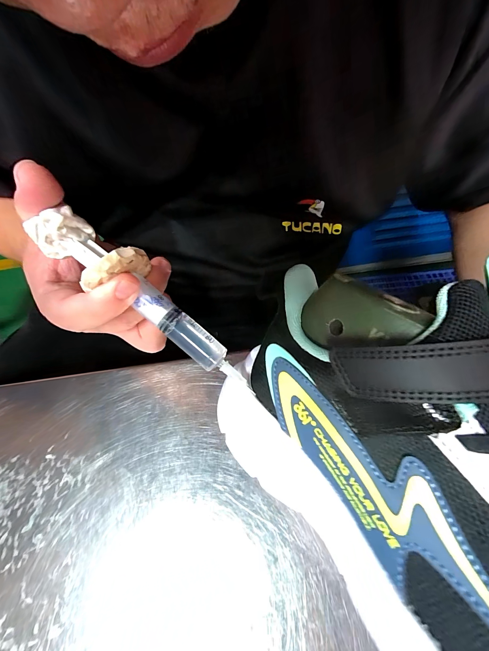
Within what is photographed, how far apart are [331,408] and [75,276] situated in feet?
0.555

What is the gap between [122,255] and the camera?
0.126 m

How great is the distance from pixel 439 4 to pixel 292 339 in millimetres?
186

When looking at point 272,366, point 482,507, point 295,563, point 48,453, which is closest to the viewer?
point 482,507

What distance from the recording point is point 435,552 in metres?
0.093

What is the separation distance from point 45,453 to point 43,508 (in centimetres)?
3.5

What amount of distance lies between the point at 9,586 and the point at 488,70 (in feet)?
1.402

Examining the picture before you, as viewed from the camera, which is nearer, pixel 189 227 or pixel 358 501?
pixel 358 501

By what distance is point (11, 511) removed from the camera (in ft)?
0.595

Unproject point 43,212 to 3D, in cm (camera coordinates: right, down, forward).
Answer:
(-9.8, -5.5, 13.0)

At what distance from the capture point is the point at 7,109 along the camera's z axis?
0.567ft

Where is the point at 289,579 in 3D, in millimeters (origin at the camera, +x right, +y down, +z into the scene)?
(27, 156, 163)

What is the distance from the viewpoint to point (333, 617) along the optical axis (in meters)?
0.155

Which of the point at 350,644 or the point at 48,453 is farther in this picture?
the point at 48,453

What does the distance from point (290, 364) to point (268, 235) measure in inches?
6.53

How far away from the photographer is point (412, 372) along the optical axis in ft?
0.342

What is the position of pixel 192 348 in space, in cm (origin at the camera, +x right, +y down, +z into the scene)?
(-2.9, 1.3, 14.9)

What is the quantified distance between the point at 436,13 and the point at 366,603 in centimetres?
27.9

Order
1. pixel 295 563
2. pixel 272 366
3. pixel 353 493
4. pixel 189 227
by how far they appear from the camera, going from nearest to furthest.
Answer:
pixel 353 493, pixel 272 366, pixel 295 563, pixel 189 227

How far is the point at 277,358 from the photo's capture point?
5.50 inches

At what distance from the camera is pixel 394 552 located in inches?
3.92

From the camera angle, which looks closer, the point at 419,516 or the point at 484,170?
the point at 419,516

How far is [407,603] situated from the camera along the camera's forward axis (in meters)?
0.095
